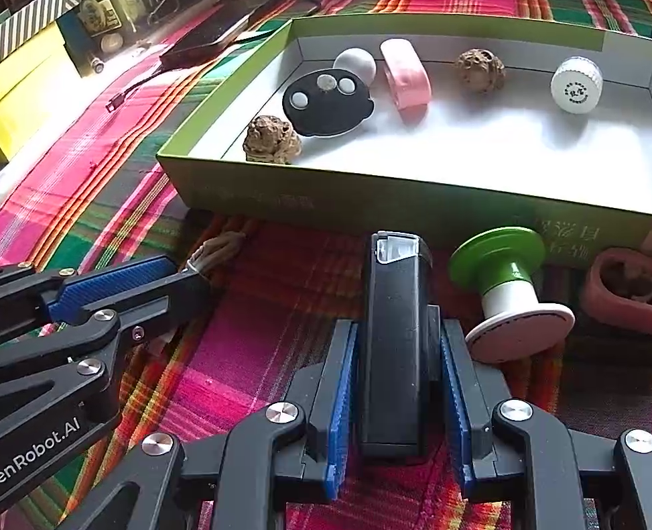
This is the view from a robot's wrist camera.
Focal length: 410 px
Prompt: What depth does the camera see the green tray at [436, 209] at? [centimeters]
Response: 13cm.

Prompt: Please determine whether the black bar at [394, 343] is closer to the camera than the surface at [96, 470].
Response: Yes.

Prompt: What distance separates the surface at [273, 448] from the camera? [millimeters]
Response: 75mm.

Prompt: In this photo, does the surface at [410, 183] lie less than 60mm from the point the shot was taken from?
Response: No.

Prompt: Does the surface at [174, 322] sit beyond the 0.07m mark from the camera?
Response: Yes.

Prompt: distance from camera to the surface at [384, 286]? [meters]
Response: 0.11m.

